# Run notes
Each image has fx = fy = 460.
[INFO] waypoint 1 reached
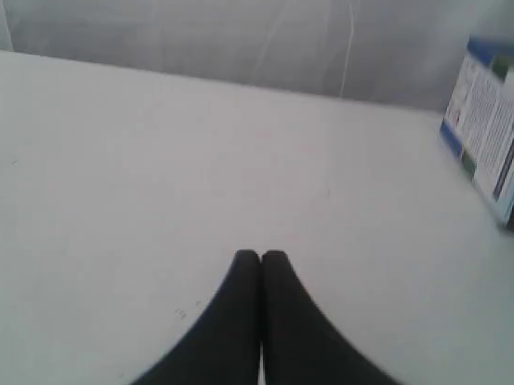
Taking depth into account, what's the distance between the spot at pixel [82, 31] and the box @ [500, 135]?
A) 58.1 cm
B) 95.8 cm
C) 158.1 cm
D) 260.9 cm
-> A)
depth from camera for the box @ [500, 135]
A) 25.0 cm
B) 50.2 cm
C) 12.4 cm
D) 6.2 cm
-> B)
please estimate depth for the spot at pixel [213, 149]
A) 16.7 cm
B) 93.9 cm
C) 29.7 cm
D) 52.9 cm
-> D)
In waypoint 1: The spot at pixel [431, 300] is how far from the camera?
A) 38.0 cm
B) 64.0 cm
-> A)
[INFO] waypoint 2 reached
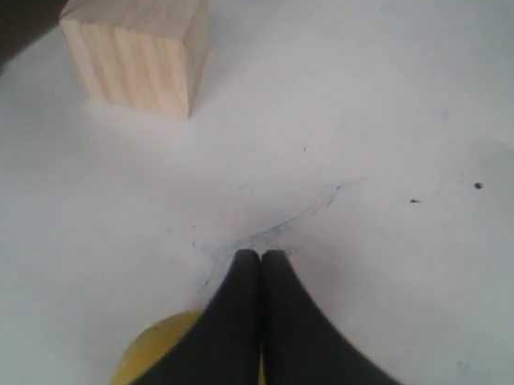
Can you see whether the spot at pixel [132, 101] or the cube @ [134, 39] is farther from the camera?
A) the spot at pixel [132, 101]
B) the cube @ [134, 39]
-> A)
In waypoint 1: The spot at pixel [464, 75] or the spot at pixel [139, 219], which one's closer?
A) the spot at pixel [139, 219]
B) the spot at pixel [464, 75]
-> A)
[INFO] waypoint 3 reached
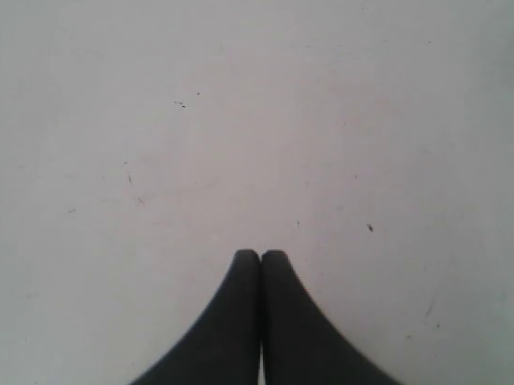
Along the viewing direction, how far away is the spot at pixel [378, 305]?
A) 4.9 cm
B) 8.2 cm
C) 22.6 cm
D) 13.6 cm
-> C)
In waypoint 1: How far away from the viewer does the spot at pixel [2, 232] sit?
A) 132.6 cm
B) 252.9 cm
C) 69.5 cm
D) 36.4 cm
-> D)
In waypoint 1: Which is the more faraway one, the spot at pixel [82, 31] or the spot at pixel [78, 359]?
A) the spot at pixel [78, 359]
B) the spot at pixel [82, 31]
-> B)
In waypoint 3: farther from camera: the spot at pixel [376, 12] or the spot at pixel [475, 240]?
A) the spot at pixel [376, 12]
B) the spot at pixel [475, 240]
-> A)
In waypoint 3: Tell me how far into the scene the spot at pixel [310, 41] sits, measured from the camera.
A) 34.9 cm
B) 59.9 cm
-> A)
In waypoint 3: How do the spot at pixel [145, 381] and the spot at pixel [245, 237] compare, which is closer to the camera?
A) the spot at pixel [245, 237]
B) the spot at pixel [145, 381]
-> B)
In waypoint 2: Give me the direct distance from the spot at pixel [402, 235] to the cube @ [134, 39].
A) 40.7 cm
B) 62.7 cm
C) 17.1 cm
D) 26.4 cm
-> C)
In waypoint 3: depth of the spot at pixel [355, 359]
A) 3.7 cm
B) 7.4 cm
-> B)
